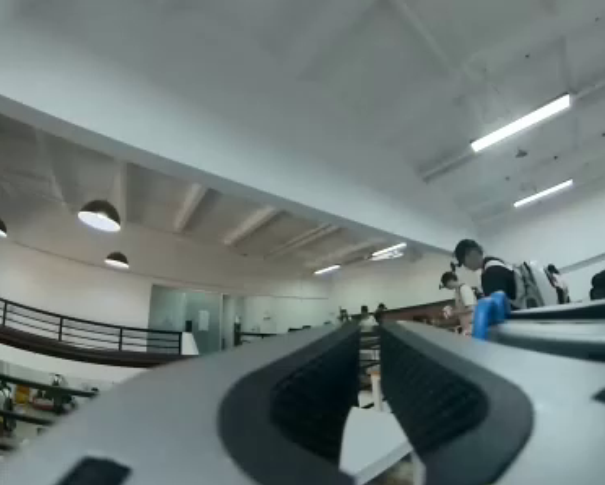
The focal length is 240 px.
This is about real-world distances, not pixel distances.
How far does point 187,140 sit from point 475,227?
6.206 meters

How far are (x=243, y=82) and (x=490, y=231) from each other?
6260mm

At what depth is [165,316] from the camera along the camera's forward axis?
6.699 m

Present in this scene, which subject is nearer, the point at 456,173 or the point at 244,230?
the point at 456,173

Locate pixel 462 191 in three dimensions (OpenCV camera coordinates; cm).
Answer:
(324.9, -99.7, 421.4)

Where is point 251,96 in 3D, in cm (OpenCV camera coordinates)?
(-53.5, -131.5, 207.8)

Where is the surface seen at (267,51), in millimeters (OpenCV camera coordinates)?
(-495, -2019, 2234)

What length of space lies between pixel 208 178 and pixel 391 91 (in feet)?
7.803

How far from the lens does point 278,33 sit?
202.8cm

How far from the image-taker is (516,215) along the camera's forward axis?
177.94 inches

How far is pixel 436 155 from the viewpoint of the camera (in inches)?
138.72

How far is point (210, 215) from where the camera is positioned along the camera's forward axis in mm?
6005

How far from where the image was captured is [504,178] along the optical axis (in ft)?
12.072

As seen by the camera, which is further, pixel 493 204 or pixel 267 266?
pixel 267 266

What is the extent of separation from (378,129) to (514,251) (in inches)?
183.10

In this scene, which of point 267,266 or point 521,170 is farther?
point 267,266

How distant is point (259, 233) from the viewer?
6733 millimetres

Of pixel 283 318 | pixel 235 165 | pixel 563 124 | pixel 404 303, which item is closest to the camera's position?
pixel 235 165

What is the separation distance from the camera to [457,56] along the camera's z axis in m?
1.875

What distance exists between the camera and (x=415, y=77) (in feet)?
7.522

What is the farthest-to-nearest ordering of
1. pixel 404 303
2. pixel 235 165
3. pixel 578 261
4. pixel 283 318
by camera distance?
1. pixel 283 318
2. pixel 404 303
3. pixel 578 261
4. pixel 235 165

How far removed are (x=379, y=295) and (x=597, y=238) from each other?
5.993 m

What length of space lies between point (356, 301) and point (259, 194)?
6.437m
